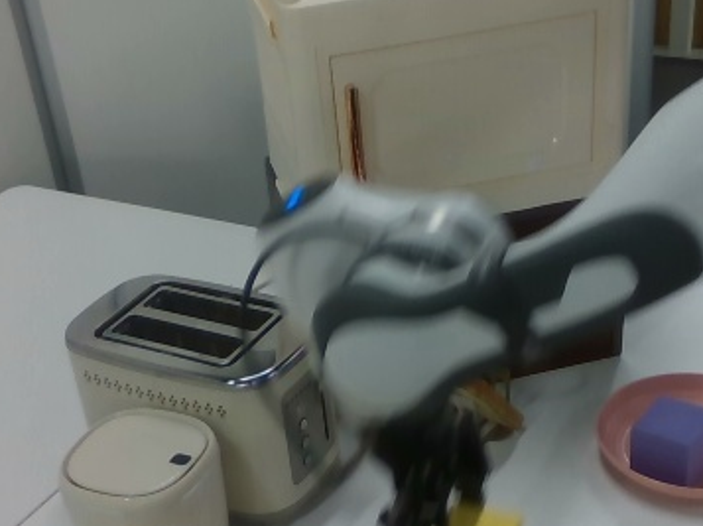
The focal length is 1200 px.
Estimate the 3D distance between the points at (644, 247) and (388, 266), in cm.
17.2
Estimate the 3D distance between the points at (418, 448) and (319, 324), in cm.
19.2
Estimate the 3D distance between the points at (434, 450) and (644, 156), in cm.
32.8
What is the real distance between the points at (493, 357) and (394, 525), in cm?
24.5
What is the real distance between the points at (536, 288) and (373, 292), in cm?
10.6
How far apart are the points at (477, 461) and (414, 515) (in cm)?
7.7
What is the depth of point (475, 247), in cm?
78.3
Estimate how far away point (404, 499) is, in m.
0.926
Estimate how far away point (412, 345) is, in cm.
71.8
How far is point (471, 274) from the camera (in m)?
0.696
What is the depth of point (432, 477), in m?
0.940
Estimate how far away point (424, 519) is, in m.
0.961
